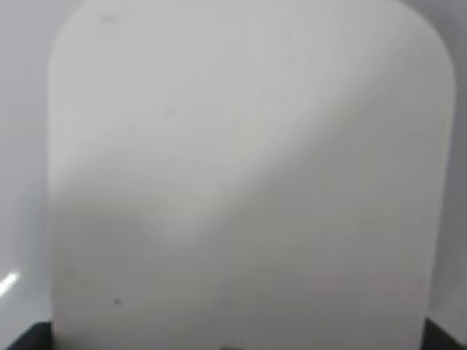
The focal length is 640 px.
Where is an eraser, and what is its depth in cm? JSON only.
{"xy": [245, 240], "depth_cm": 9.8}
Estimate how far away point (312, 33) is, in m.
0.09
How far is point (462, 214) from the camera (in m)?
0.13
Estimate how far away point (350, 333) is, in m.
0.10
